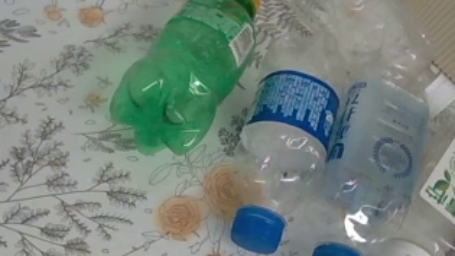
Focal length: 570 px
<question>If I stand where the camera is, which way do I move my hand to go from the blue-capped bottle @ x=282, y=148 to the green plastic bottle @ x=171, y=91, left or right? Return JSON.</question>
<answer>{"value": "left"}</answer>
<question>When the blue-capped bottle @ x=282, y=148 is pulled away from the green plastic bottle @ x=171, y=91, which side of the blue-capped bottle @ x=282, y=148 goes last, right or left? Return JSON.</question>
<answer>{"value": "left"}</answer>
